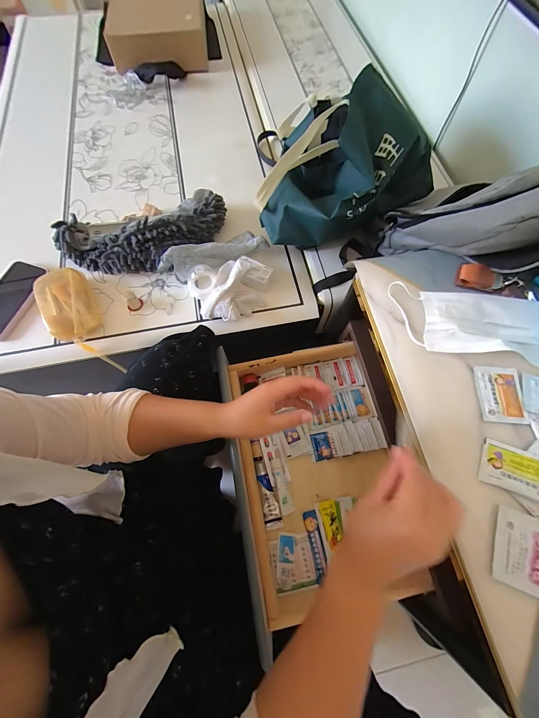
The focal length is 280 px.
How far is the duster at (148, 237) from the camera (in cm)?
55.1
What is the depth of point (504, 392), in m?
0.335
